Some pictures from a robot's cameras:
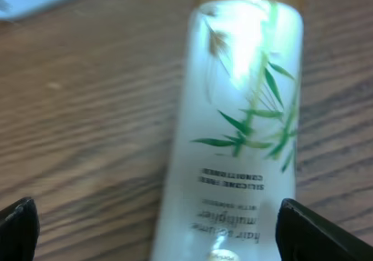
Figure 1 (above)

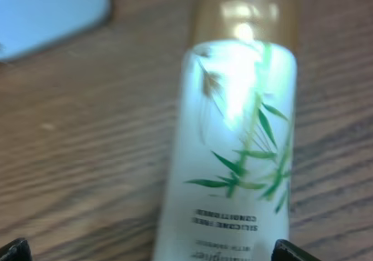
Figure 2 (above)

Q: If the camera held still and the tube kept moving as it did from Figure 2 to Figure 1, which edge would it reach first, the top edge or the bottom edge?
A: the top edge
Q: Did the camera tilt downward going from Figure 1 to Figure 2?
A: no
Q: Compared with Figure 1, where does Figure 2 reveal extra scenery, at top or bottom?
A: top
